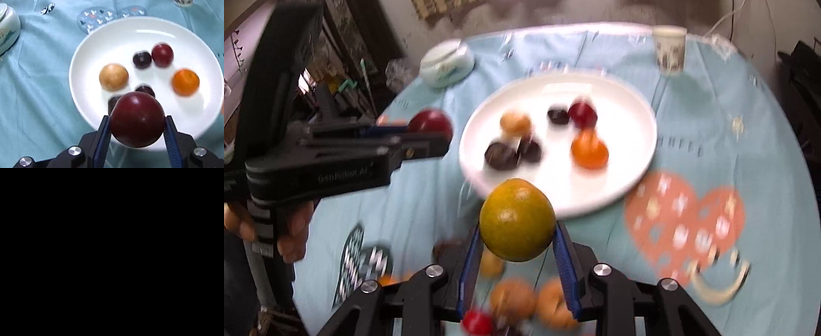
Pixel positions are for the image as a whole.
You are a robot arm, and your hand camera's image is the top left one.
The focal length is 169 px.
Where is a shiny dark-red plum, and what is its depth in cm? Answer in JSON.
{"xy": [137, 119], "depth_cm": 10.3}
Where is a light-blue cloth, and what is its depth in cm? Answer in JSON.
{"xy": [32, 72], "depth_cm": 27.6}
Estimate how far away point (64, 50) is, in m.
0.310
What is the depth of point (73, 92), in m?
0.226
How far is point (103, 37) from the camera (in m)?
0.306
